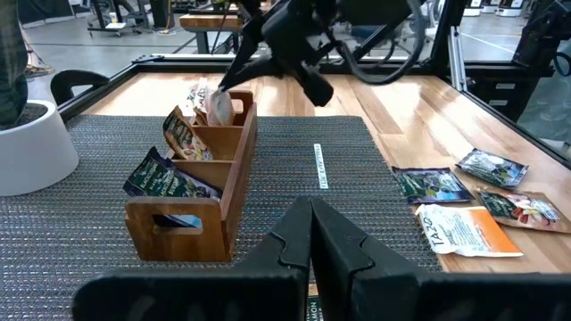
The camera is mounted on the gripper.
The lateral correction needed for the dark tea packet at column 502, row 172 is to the right.
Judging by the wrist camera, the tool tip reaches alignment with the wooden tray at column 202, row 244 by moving down.
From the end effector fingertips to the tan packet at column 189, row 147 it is 24 cm.
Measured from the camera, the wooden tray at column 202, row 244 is 24 cm away.
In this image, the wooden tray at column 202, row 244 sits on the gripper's left.
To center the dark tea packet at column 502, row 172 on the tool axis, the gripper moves 26 cm to the right and 8 cm down.
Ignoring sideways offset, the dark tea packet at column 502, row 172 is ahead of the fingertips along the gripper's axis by 24 cm.
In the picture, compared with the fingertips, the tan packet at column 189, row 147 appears higher.
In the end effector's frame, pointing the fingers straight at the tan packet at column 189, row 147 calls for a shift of 12 cm to the left and 4 cm down.
